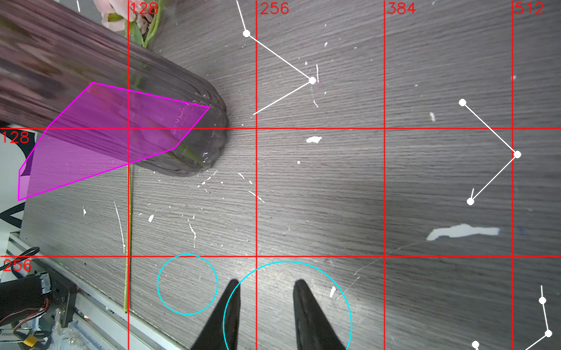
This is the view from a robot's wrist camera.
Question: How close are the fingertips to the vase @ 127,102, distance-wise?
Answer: 15.8 centimeters

